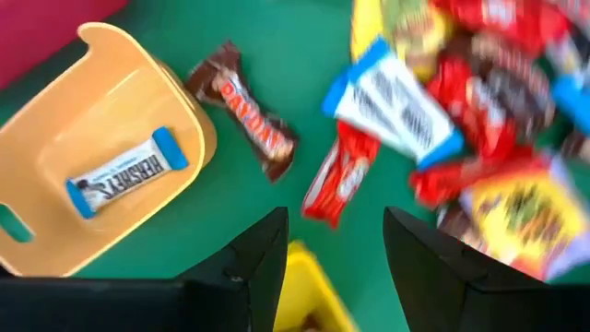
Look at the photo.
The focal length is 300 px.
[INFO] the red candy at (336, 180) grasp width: 31 mm.
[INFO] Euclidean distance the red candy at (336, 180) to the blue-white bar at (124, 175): 158 mm.
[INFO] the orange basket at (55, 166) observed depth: 231 mm.
